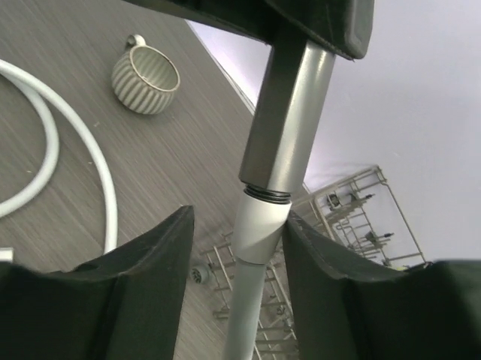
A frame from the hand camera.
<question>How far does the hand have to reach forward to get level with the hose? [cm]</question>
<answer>25.0 centimeters more.</answer>
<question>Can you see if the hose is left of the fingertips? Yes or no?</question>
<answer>yes</answer>
